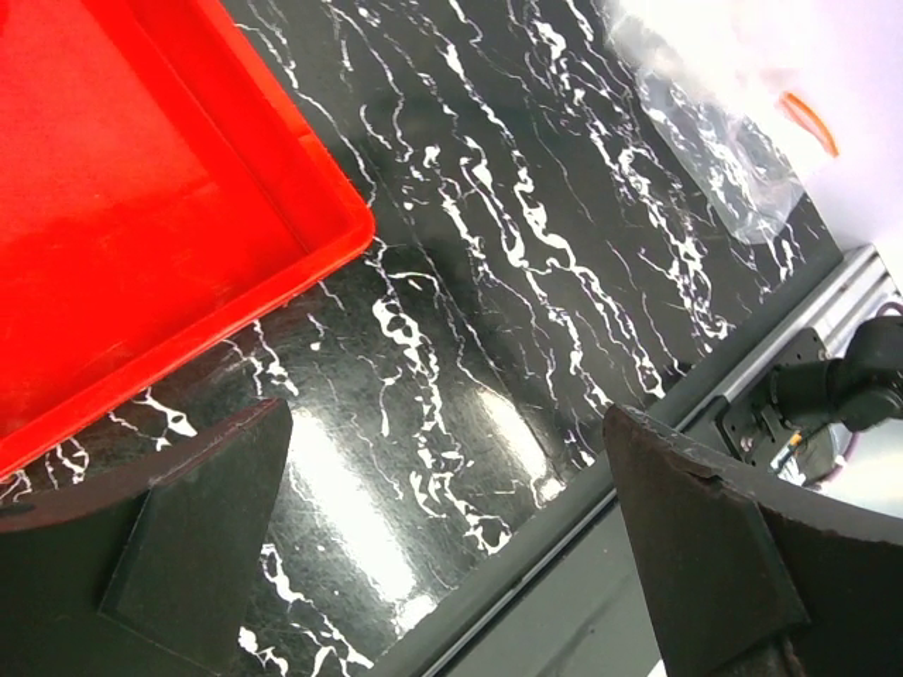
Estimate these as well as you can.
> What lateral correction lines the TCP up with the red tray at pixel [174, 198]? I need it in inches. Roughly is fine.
left by 7 inches
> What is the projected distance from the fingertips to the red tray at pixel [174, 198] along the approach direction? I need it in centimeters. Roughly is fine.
around 22 centimeters
